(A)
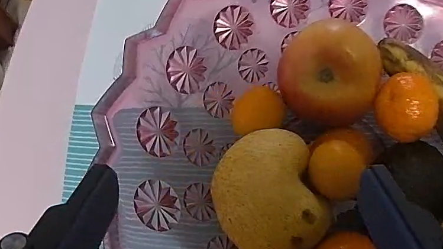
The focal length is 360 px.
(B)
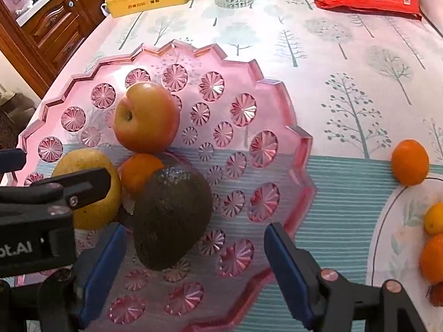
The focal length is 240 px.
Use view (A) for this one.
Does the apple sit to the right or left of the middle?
Right

